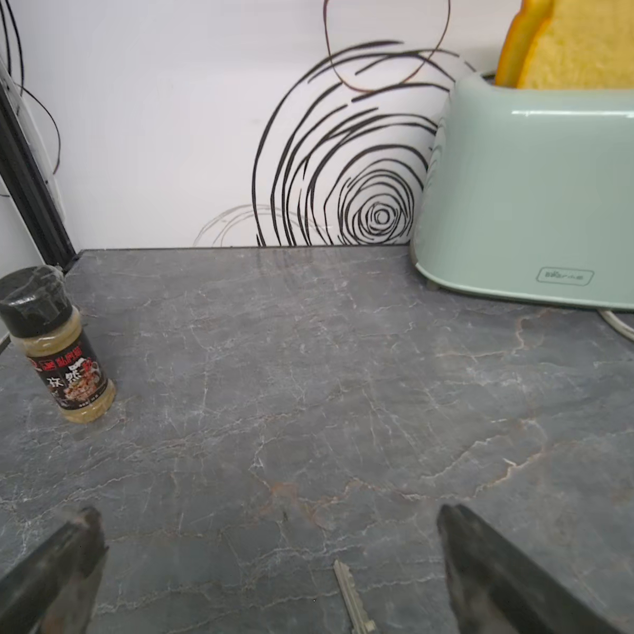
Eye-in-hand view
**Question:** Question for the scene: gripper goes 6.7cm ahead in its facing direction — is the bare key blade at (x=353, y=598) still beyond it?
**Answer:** nope

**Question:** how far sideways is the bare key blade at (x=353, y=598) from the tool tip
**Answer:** For the bare key blade at (x=353, y=598): 4.1cm right.

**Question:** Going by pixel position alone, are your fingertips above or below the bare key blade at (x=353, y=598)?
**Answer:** The fingertips appear above the bare key blade at (x=353, y=598) in the photo.

